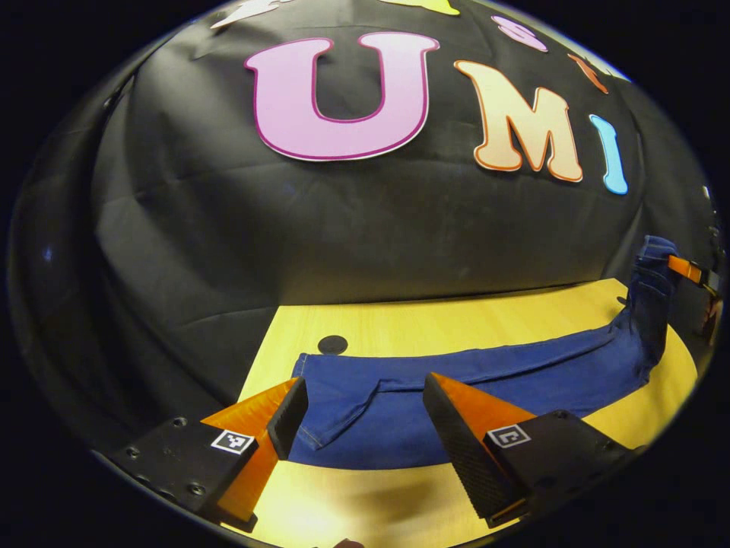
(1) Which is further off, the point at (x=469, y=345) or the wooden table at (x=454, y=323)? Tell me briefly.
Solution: It would be the wooden table at (x=454, y=323).
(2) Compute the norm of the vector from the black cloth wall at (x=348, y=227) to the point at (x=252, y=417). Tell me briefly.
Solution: roughly 362mm
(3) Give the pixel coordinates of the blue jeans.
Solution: (x=485, y=377)
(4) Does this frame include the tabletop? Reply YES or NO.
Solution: YES
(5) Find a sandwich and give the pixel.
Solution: I can't find the sandwich in this picture.
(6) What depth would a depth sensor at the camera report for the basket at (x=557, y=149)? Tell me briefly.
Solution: I don't see the basket anywhere in the frame.
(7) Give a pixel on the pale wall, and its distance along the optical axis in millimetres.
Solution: I can't find the pale wall in this picture.
